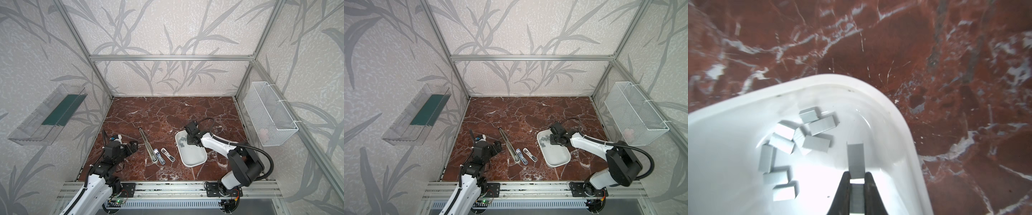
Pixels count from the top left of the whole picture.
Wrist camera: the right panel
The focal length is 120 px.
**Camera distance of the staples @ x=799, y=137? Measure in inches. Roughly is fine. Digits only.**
5

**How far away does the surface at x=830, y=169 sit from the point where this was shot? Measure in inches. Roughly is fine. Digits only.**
5

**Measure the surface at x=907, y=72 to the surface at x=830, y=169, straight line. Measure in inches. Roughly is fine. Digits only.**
5

